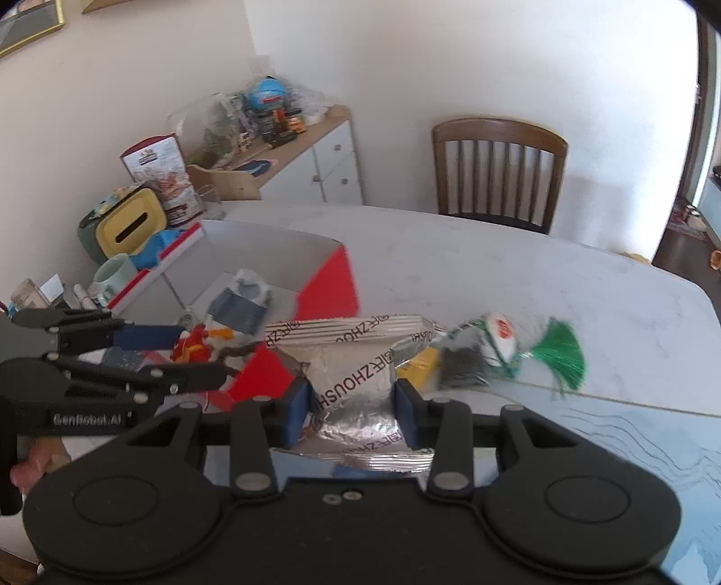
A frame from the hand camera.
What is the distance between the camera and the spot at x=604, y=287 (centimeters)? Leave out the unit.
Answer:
40.2
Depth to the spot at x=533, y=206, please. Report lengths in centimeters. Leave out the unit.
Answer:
102.4
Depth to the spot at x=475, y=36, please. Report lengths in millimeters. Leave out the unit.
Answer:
746
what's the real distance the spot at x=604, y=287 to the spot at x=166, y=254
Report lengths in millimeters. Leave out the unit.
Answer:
666
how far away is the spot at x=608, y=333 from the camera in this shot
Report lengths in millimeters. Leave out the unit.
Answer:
350
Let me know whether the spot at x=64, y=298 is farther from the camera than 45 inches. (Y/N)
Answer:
N
